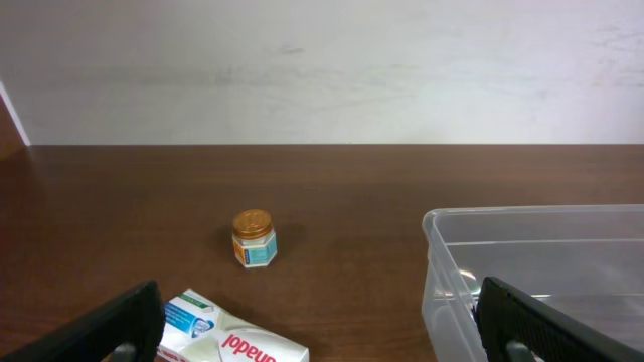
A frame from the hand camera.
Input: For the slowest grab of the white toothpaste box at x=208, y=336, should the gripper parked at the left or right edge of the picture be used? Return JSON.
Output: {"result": "right"}
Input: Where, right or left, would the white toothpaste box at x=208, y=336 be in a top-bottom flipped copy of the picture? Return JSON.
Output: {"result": "left"}
